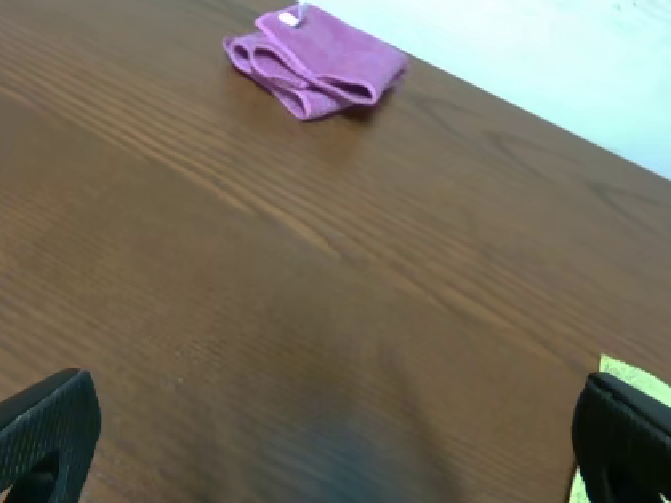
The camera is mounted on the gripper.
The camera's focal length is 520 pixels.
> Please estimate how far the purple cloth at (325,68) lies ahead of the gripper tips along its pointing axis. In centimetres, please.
36.6
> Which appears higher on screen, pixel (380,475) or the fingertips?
the fingertips
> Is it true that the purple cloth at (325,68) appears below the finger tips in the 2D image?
no
